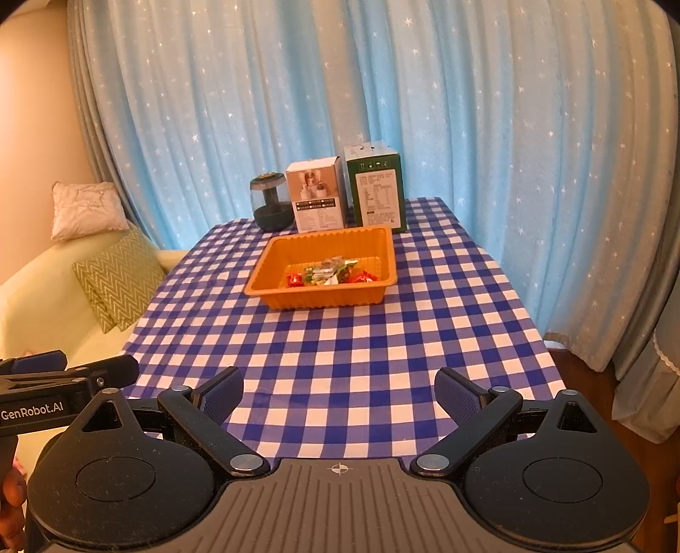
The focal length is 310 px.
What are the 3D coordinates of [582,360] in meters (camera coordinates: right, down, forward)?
(1.180, 0.317, 1.190)

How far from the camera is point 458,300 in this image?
21.61 inches

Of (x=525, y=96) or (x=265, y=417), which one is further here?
(x=525, y=96)

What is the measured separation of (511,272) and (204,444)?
1223mm

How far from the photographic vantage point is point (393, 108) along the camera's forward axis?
35.93 inches

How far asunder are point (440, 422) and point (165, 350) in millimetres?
511

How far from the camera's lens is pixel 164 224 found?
1.51 m

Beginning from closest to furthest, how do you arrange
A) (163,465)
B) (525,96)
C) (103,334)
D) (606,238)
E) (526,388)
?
(163,465)
(526,388)
(525,96)
(606,238)
(103,334)

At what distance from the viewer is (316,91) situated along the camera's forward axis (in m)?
0.96

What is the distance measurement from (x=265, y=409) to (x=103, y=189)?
1643 millimetres

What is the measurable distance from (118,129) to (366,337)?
5.350 ft

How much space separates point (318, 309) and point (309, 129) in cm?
78.4

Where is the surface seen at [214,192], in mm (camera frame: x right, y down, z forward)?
(-547, -451, 1275)

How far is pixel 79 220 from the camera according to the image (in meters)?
1.15

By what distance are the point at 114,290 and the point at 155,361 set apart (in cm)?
96.3

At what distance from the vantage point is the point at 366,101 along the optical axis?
878 millimetres

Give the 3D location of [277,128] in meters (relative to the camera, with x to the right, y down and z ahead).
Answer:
(-0.219, -0.593, 1.016)

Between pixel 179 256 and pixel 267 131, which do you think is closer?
pixel 267 131

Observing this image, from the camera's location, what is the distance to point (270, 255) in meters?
0.68

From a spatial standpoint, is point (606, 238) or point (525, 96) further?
point (606, 238)

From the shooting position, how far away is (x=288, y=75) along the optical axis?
0.89 metres

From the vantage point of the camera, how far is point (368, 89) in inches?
34.45

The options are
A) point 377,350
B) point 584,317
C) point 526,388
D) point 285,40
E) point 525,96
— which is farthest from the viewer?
point 584,317
